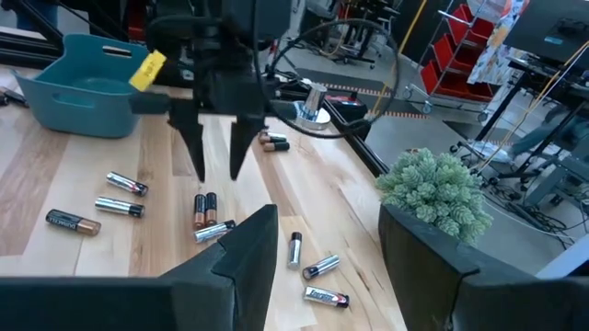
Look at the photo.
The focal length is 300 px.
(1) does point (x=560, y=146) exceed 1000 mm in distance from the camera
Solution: yes
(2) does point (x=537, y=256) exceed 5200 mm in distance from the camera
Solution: no
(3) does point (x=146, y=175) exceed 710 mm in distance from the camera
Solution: no
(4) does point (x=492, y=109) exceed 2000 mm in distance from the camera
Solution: yes
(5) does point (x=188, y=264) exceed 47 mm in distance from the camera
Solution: yes
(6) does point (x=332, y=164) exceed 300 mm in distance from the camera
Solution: yes
